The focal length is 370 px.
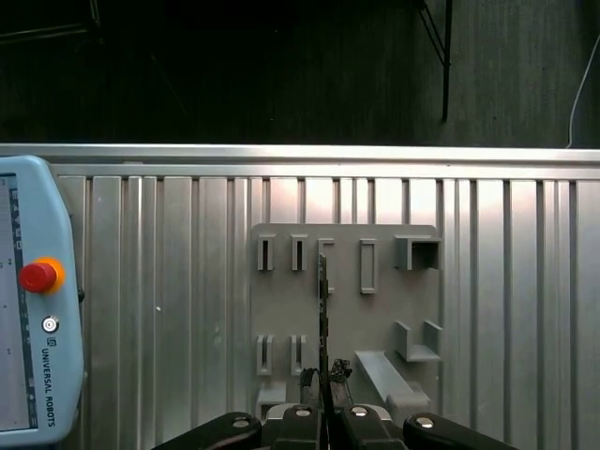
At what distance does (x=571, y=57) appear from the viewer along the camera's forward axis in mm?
1318

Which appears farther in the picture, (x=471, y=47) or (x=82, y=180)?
(x=471, y=47)

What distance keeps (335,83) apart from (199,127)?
48.5 centimetres

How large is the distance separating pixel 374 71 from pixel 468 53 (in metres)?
0.344

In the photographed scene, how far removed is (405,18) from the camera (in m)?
1.285

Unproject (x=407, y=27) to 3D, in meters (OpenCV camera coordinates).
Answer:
(0.378, -0.706, 1.284)

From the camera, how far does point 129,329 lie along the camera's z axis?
1.365 ft

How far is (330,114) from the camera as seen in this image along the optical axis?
4.143 feet

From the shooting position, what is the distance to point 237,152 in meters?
0.424

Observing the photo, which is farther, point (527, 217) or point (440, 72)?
point (440, 72)

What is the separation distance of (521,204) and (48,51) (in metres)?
1.500

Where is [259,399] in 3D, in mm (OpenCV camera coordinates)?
(-40, 173, 377)

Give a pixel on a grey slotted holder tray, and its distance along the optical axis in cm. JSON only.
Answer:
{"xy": [375, 309], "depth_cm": 41.6}

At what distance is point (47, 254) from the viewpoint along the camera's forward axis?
1.224 ft

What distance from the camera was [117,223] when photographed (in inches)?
16.37

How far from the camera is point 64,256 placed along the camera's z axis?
0.375 metres

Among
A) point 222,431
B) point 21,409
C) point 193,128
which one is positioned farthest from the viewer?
point 193,128

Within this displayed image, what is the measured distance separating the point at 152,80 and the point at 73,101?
0.276 meters
